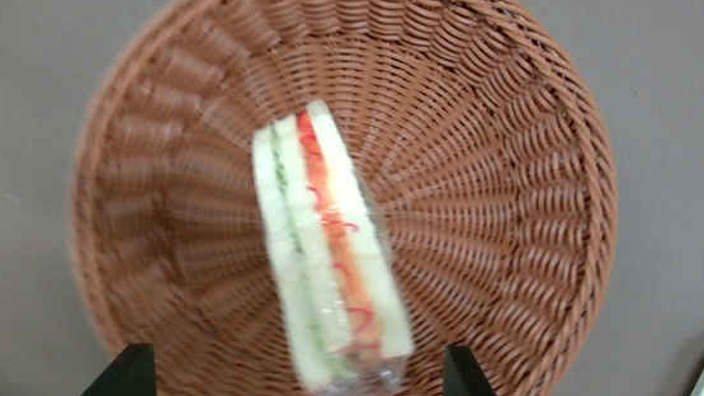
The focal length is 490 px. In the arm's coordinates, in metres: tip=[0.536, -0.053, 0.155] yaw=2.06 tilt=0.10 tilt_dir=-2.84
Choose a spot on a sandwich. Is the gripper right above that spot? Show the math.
Sandwich: pixel (325, 253)
Spot straight below the gripper: (307, 316)
Error right in the image ≈ 0.007 m
Error up in the image ≈ 0.024 m
Image right, in the arm's axes = (cos(yaw), sin(yaw)) = (cos(2.06), sin(2.06)) = (-0.470, 0.883)
Image up, in the arm's axes = (-sin(yaw), cos(yaw)) = (-0.883, -0.470)
Move = error right × image right + error up × image up = 0.007 × (-0.470, 0.883) + 0.024 × (-0.883, -0.470) = (-0.024, -0.005) m
New position = tip + move = (0.536, -0.053) + (-0.024, -0.005) = (0.512, -0.058) m
Length of the move = √((-0.024)² + (-0.005)²) = 0.025 m
Lined up (within 0.02 m)? 0.025 ≥ 0.02, so no
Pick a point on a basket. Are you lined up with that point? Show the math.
Basket: pixel (501, 138)
Spot straight below the gripper: (307, 316)
Error right in the image ≈ 0.116 m
Error up in the image ≈ 0.076 m
Image right, in the arm's axes = (cos(yaw), sin(yaw)) = (cos(2.06), sin(2.06)) = (-0.470, 0.883)
Image up, in the arm's axes = (-sin(yaw), cos(yaw)) = (-0.883, -0.470)
Move = error right × image right + error up × image up = 0.116 × (-0.470, 0.883) + 0.076 × (-0.883, -0.470) = (-0.122, 0.067) m
New position = tip + move = (0.536, -0.053) + (-0.122, 0.067) = (0.414, 0.014) m
Length of the move = √((-0.122)² + 0.067²) = 0.139 m
Lined up (within 0.02 m)? 0.139 ≥ 0.02, so no
